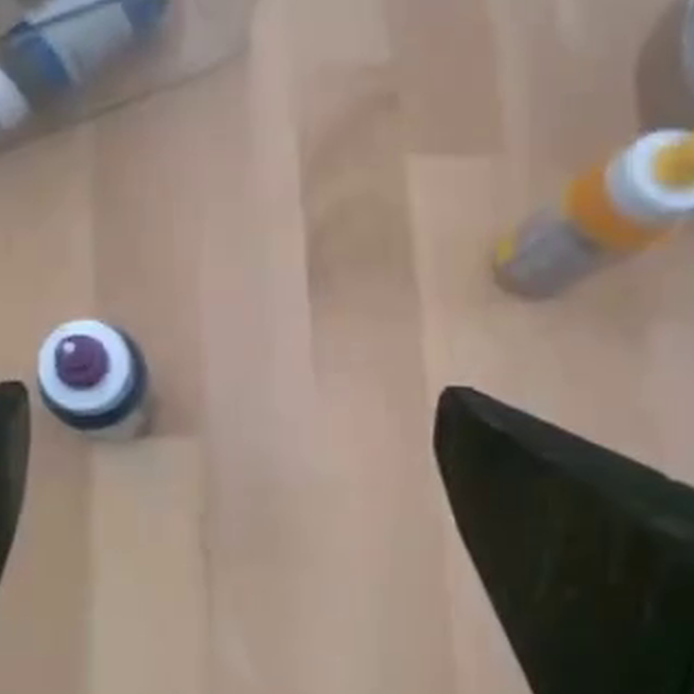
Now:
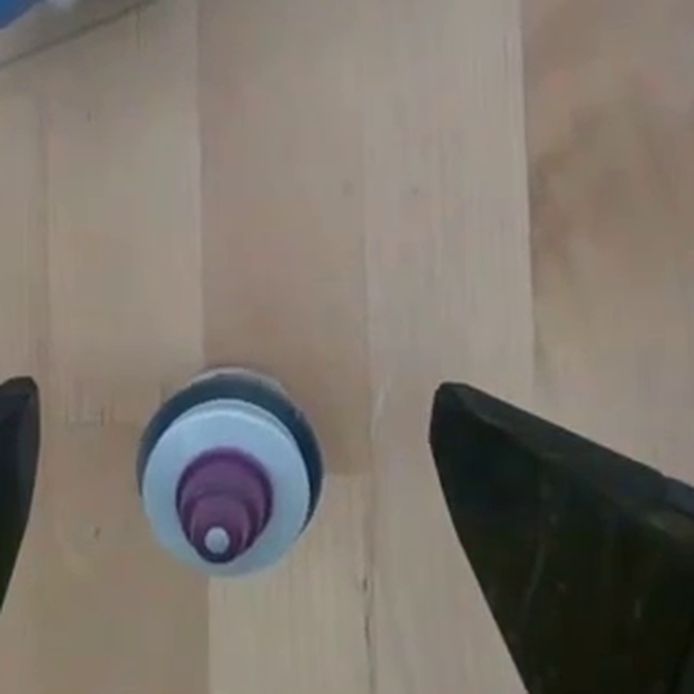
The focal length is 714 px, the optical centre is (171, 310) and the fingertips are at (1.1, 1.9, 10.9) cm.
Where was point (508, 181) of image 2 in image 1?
[292, 247]
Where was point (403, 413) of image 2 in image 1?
[228, 399]
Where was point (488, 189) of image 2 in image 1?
[281, 250]
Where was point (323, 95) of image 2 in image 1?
[176, 192]
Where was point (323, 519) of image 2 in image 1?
[172, 469]
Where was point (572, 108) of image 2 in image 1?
[332, 200]
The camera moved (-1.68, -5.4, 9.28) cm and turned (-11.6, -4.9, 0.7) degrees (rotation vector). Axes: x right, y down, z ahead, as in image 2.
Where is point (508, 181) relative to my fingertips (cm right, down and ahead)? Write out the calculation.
Same point in image 1: (292, 247)
Lens distortion: small
Without the rotation = (292, 247) rotated by (11.6, 4.9, -0.7) degrees = (361, 92)
Disparity in x = 361 − 508 = -147 px
Pixels from centre = 361 − 171 = 190 px
Depth = (focal length × move right − pixels from centre × move ahead) ÷ disparity = (714 × (-1.68) − 190 × 9.28) ÷ (-147) = (-1199.52 − 1763.2) ÷ (-147) = -2962.72 ÷ (-147) = 20.2 cm
Right of the camera = (x − centre x) × depth ÷ focal length = (508 − 171) × 20.2 ÷ 714 = 9.5 cm
Down from the camera = (y − centre y) × depth ÷ focal length = (181 − 310) × 20.2 ÷ 714 = -3.6 cm
Offset = (right, down, depth) − fingertips = (9.5, -3.6, 20.2) − (1.1, 1.9, 10.9) = (8.4, -5.5, 9.3) cm
Would closing now pinch that exact spot? no
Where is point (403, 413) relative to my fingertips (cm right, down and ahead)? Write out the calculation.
Same point in image 1: (228, 399)
Lens distortion: small
Without the rotation = (228, 399) rotated by (11.6, 4.9, -0.7) degrees = (290, 253)
Disparity in y = 253 − 413 = -160 px
Pixels from centre = 253 − 310 = -57 px
Depth = (focal length × move down − pixels from centre × move ahead) ÷ disparity = (714 × (-5.4) − (-57) × 9.28) ÷ (-160) = (-3855.6 − (-528.96)) ÷ (-160) = -3326.64 ÷ (-160) = 20.8 cm
Right of the camera = (x − centre x) × depth ÷ focal length = (403 − 171) × 20.8 ÷ 714 = 6.8 cm
Down from the camera = (y − centre y) × depth ÷ focal length = (413 − 310) × 20.8 ÷ 714 = 3.0 cm
Offset = (right, down, depth) − fingertips = (6.8, 3.0, 20.8) − (1.1, 1.9, 10.9) = (5.7, 1.1, 9.9) cm
Would closing now pinch that exact spot? no
